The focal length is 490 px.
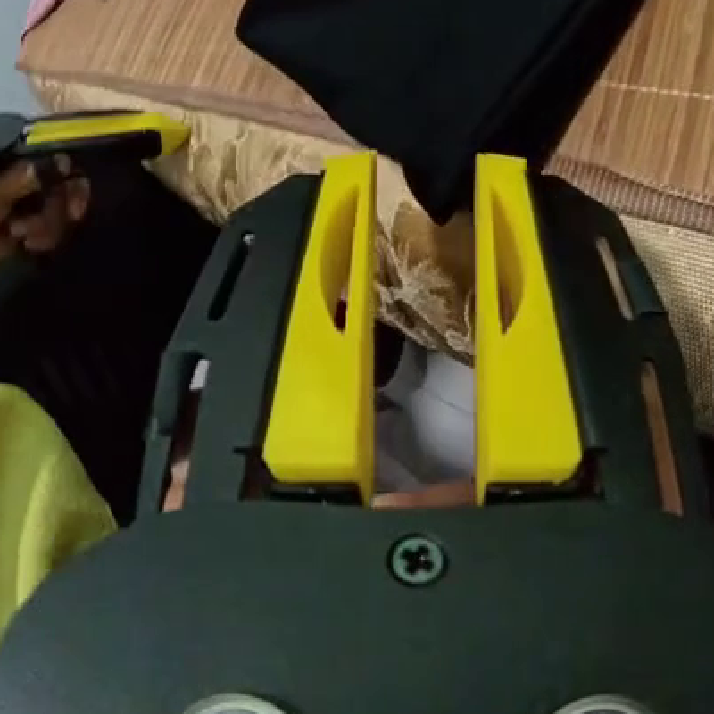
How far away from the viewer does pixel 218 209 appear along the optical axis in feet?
1.314

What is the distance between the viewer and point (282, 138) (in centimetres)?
29.2

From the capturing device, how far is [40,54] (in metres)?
0.907

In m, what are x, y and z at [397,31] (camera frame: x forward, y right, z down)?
(0.209, 0.017, -0.160)

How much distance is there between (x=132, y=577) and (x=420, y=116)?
0.208 metres

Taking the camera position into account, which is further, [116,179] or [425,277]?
[116,179]

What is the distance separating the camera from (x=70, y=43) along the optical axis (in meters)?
0.728

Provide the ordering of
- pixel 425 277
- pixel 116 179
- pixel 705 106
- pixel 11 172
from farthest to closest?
pixel 116 179
pixel 11 172
pixel 425 277
pixel 705 106

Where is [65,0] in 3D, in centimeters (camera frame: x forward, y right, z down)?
(85.9, -73.8, -75.6)

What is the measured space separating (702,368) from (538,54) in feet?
0.464

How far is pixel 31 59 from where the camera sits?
960 millimetres

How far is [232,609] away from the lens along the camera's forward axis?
0.054 meters

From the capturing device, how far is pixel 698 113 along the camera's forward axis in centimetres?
13.8

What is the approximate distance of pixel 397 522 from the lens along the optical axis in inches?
2.29

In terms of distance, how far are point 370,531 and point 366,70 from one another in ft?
0.753

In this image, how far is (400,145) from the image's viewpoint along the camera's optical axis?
0.213 m

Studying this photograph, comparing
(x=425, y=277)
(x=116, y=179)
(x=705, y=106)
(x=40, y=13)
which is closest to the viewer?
(x=705, y=106)

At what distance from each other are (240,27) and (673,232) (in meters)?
0.291

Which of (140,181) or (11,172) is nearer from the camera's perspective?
(11,172)

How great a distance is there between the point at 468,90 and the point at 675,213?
0.338 ft

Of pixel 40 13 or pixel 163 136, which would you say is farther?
pixel 40 13

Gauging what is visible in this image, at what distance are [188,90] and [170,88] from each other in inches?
1.71

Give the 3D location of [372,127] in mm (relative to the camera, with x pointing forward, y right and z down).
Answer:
(222, 6, -110)
